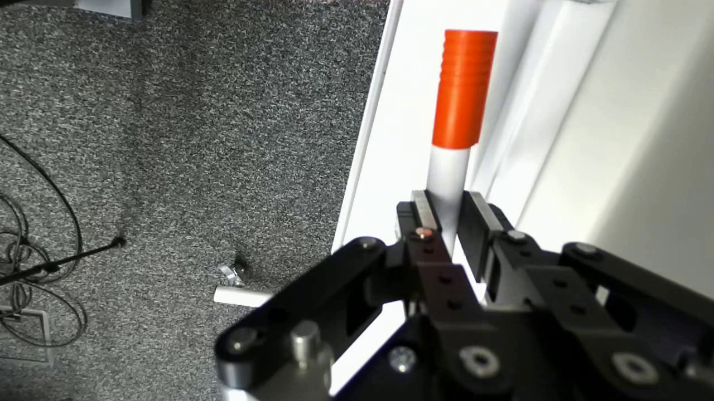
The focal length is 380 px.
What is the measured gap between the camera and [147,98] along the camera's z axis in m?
0.848

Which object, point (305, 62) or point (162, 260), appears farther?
point (162, 260)

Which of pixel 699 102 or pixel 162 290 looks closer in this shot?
pixel 699 102

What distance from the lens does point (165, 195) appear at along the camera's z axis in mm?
948

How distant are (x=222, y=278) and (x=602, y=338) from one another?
1.082m

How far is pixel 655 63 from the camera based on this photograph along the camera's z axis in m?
0.460

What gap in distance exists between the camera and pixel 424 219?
0.148 m

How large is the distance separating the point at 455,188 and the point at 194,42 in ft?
2.658

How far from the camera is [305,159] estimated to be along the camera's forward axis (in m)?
0.928

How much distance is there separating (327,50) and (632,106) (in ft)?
1.874

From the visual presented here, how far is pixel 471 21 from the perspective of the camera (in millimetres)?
189

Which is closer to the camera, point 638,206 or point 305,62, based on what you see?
point 638,206

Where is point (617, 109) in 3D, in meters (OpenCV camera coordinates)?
(0.339, -0.116, 0.487)

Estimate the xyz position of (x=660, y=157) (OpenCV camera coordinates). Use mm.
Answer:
(368, -51, 455)

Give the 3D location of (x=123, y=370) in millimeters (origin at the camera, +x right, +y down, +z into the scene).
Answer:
(-706, 529, 1186)

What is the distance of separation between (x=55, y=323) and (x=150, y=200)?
517 millimetres

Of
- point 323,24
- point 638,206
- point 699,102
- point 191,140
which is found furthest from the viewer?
point 191,140

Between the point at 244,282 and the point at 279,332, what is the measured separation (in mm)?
988

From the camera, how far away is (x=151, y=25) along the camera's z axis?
0.788m

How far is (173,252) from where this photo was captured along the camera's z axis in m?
1.018

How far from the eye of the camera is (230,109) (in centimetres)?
86.7

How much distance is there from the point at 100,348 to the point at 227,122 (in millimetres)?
824

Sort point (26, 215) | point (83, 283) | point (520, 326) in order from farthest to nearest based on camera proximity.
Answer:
point (83, 283), point (26, 215), point (520, 326)
